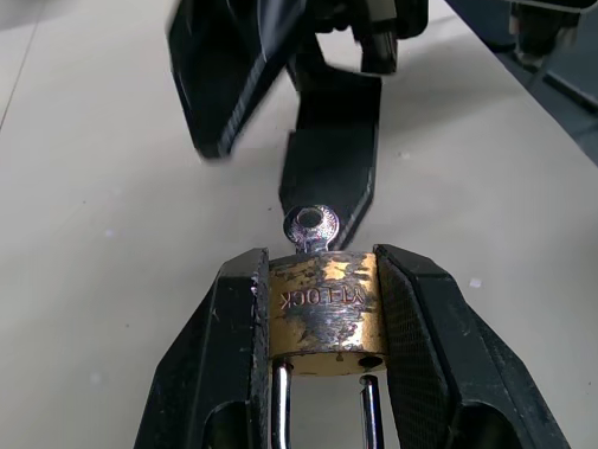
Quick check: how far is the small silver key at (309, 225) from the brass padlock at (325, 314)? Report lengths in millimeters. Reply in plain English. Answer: Roughly 25 millimetres in a straight line.
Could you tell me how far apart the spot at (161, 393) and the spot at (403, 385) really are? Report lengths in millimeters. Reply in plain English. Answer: Best guess: 40 millimetres.
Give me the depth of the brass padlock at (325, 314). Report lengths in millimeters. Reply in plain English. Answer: It's 88 millimetres away.
